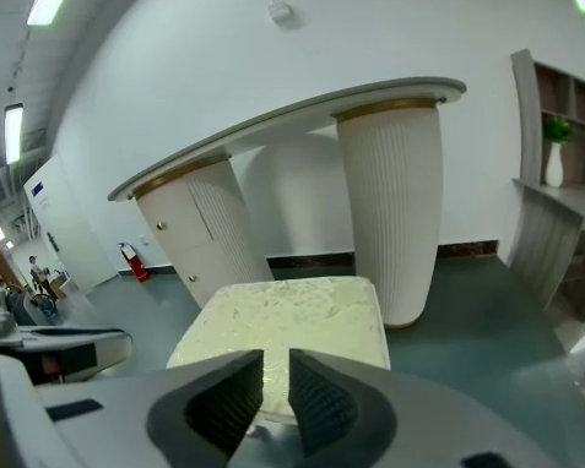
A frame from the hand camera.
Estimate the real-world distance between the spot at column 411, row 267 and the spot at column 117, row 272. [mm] 3245 millimeters.
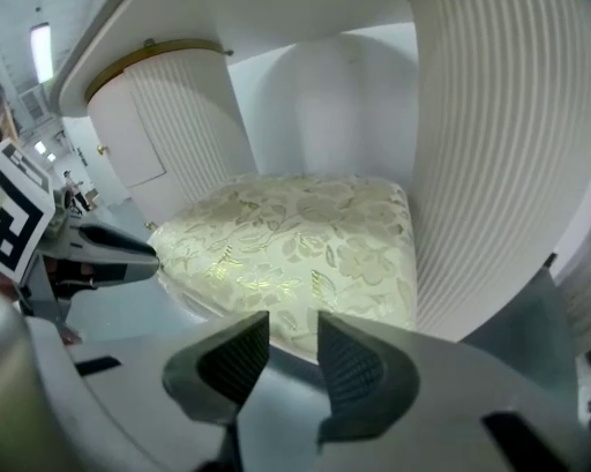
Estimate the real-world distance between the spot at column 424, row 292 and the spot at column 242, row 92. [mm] 859 millimeters.
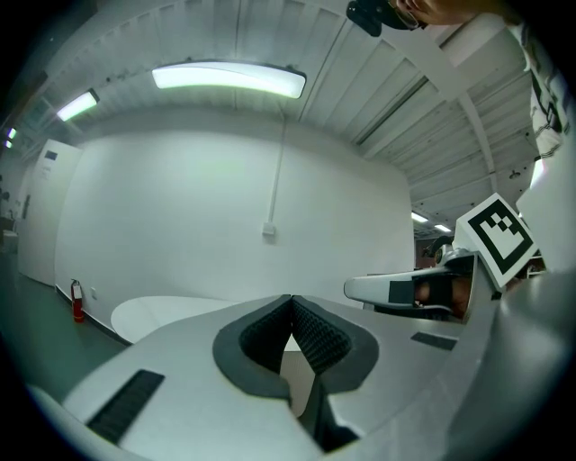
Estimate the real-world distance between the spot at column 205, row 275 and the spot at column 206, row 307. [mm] 252 millimeters.
